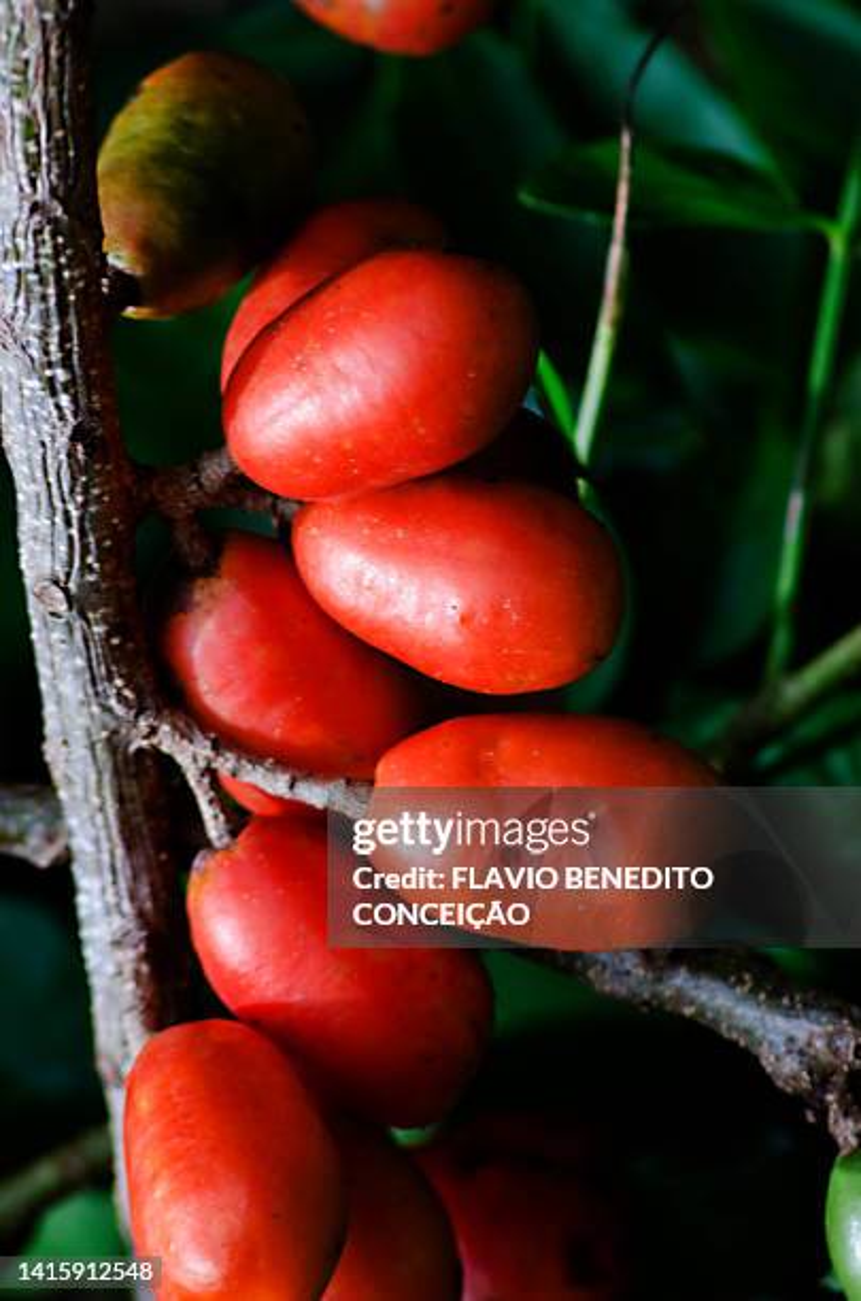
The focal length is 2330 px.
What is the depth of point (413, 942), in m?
0.250
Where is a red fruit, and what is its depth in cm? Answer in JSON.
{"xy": [538, 753], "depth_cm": 23.5}
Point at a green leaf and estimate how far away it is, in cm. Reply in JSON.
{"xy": [668, 190], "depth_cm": 31.9}
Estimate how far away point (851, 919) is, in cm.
29.3
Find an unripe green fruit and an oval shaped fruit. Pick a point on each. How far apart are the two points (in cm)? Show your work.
Unripe green fruit: at (200, 179), depth: about 24.8 cm
Oval shaped fruit: at (558, 770), depth: about 23.4 cm
Offset across the image: about 7.2 cm
Depth offset = 24.8 - 23.4 = 1.4 cm
Straight-line distance = sqrt(offset across the image^2 + depth offset^2) = sqrt(7.2^2 + 1.4^2) = 7.3 cm
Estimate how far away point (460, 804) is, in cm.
23.3
